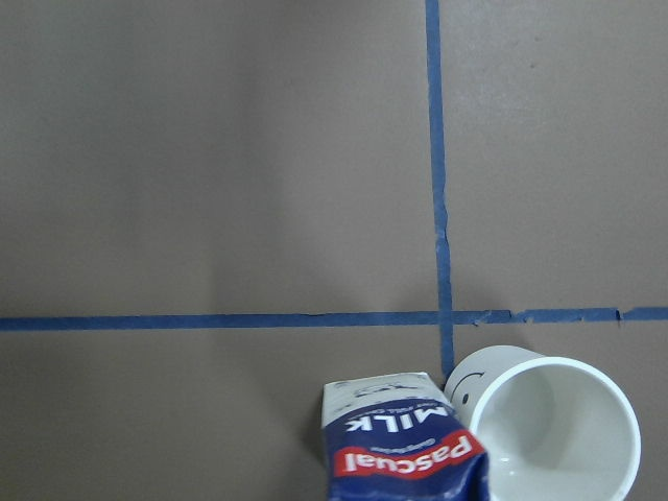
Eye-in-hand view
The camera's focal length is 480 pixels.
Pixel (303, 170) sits 37.6 cm from the camera.
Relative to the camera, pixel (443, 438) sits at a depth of 23.7 cm.
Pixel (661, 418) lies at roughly 37.2 cm from the camera.
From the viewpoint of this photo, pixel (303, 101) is 37.7 cm away.
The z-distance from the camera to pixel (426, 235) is 37.7 cm.
